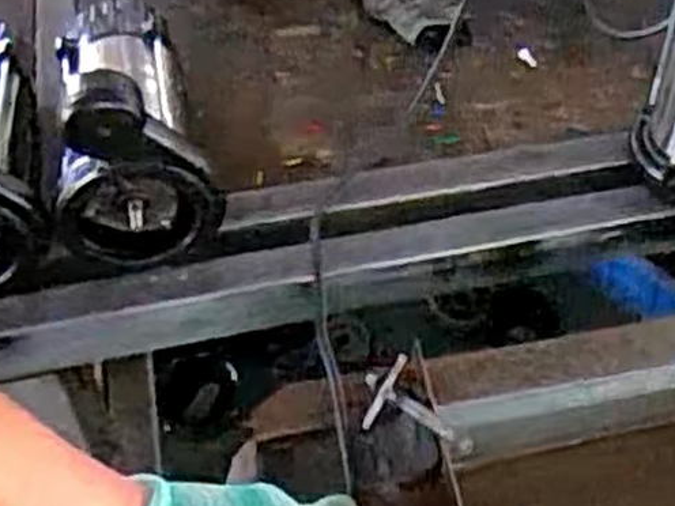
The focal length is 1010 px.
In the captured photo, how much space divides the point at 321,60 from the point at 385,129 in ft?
0.422

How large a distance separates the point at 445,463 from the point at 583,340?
0.588 ft

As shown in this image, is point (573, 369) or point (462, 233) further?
point (462, 233)

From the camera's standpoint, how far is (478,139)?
882mm

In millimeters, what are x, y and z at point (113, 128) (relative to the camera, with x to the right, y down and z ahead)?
(-149, -86, 703)

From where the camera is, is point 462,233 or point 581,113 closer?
point 462,233

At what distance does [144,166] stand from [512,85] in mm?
372

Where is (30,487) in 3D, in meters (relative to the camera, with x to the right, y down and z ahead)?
(-0.130, 0.100, 0.461)

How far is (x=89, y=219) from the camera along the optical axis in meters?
0.774

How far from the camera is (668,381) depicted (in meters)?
0.744

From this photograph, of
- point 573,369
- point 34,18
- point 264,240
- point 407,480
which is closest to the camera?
point 407,480

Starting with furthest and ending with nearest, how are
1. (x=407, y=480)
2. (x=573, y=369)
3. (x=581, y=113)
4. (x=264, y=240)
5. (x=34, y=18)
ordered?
(x=34, y=18), (x=581, y=113), (x=264, y=240), (x=573, y=369), (x=407, y=480)

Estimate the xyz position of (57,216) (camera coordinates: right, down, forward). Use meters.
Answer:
(-0.199, -0.028, 0.760)

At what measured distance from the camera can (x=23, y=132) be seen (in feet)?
2.860

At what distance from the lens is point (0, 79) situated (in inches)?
32.05

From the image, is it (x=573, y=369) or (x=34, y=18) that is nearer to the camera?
(x=573, y=369)

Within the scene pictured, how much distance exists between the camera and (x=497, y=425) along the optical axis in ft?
2.431

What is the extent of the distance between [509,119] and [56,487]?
0.562 m

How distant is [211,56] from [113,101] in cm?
30.0

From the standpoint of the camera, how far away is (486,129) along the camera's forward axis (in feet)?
2.917

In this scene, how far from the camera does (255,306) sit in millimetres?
800

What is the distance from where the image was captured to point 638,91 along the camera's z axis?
897 millimetres

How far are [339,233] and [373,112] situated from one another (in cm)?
14.9
